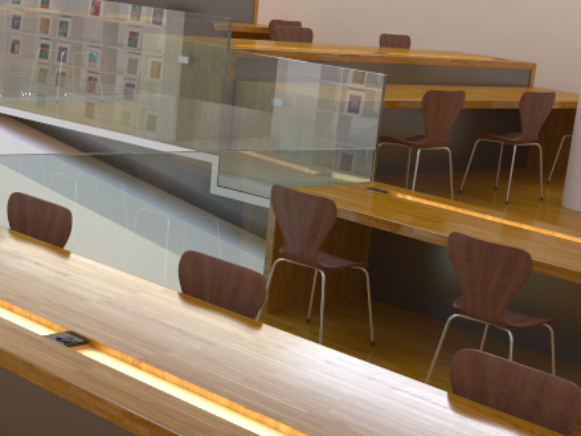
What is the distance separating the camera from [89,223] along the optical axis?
5.04m

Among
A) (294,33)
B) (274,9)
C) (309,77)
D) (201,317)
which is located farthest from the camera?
(274,9)

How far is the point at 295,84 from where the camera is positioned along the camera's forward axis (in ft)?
21.1

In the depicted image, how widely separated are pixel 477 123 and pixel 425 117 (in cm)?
212

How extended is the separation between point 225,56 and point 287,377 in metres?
4.05

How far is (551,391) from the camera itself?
2.82 metres

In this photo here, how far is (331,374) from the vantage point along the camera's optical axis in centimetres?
296

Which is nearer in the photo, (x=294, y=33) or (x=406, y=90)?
(x=406, y=90)

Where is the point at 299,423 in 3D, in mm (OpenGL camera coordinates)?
(20, -458, -2595)

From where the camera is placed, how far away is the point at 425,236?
16.3ft

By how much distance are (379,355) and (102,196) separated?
139 centimetres

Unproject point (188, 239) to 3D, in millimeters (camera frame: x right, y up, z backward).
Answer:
(-466, -100, -5413)

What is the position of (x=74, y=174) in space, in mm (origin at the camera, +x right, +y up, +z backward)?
(-893, 177, -4944)

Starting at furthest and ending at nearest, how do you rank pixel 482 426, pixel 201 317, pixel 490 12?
pixel 490 12
pixel 201 317
pixel 482 426

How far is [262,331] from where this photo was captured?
3.26m

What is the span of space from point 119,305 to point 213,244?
7.02 ft

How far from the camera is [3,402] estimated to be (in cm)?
295

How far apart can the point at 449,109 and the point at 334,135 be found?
0.77m

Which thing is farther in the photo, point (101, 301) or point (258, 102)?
point (258, 102)

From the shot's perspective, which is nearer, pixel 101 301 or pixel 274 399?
pixel 274 399

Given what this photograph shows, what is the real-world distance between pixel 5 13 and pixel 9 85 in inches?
18.0

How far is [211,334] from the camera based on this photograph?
3192mm

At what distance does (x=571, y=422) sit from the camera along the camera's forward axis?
277cm
